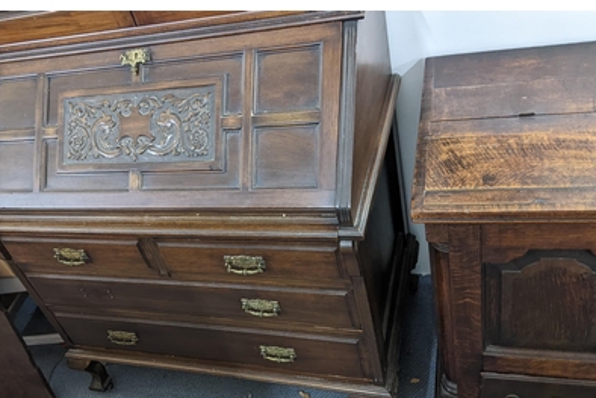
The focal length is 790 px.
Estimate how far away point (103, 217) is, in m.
1.812
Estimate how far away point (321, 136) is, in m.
1.646
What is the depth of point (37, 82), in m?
1.889
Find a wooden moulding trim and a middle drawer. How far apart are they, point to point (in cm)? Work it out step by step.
Wooden moulding trim: at (155, 35), depth ~ 179.3 cm
Middle drawer: at (200, 303), depth ~ 194.5 cm
Gap in the image plane ~ 62.8 cm
Depth gap = 194.5 - 179.3 = 15.2 cm
Distance = sqrt(gap in the image plane**2 + depth gap**2) = sqrt(62.8**2 + 15.2**2) = 64.6 cm
